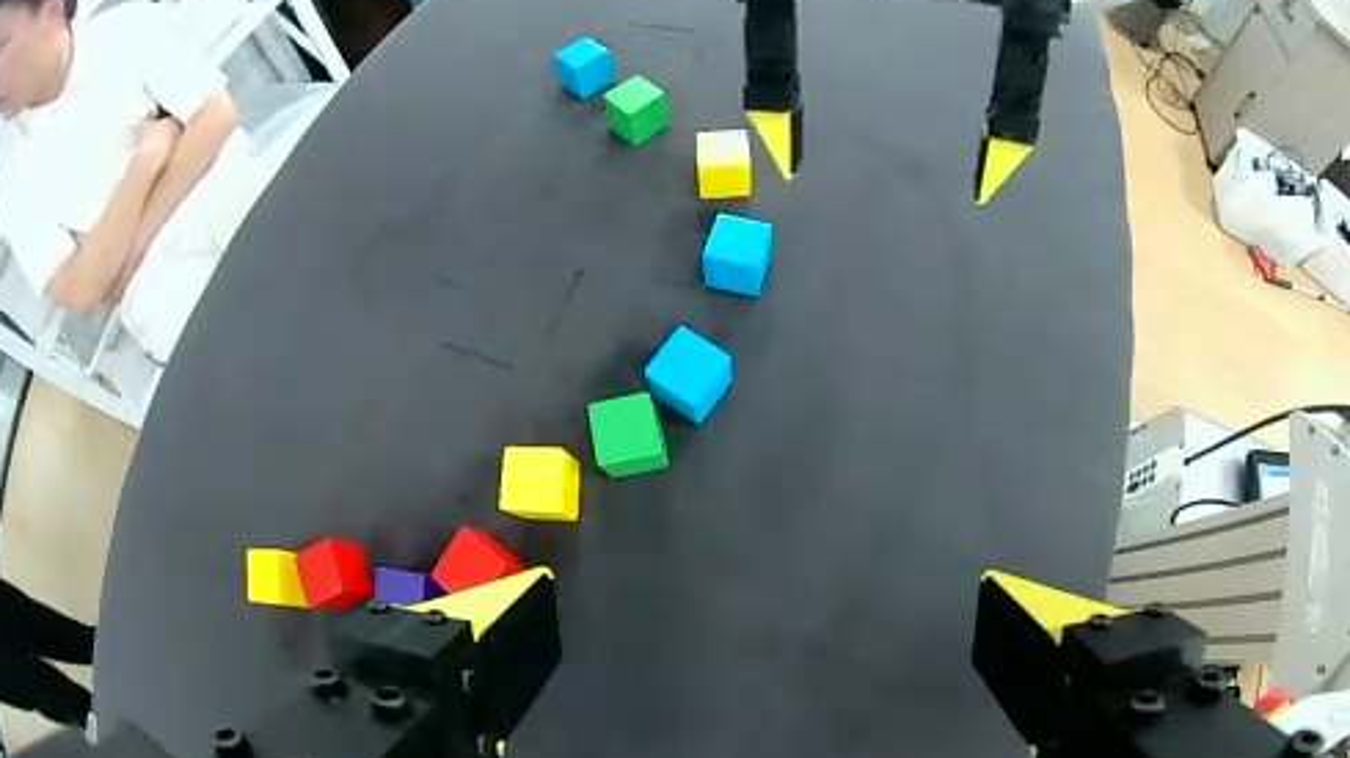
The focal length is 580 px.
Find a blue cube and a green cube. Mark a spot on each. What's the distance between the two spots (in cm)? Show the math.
Blue cube: pixel (692, 370), depth ≈ 26.7 cm
Green cube: pixel (624, 423), depth ≈ 25.7 cm
Gap in the image plane ≈ 3.9 cm
Depth gap = 26.7 - 25.7 = 1.0 cm
Distance = √(gap in the image plane² + depth gap²) = √(3.9² + 1.0²) = 4.0 cm
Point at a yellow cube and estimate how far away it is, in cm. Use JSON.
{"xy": [538, 478], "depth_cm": 24.5}
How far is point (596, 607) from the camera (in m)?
0.251
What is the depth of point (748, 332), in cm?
30.9
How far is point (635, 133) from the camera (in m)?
0.347
